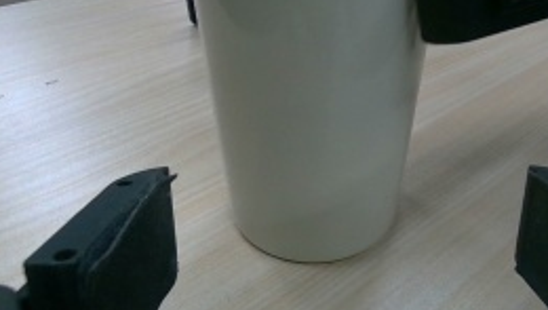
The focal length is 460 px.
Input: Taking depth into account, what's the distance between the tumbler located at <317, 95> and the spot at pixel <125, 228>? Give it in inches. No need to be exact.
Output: ~3 in
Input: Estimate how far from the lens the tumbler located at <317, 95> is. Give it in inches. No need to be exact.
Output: ~6 in
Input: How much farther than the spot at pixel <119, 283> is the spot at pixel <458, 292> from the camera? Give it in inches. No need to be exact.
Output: ~4 in
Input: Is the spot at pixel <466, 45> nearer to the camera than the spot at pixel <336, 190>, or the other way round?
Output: the spot at pixel <336, 190>
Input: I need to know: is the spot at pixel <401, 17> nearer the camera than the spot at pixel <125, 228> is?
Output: nope
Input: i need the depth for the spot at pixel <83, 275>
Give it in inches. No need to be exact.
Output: ~3 in
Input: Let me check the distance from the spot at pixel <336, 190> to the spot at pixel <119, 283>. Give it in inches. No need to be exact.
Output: ~4 in
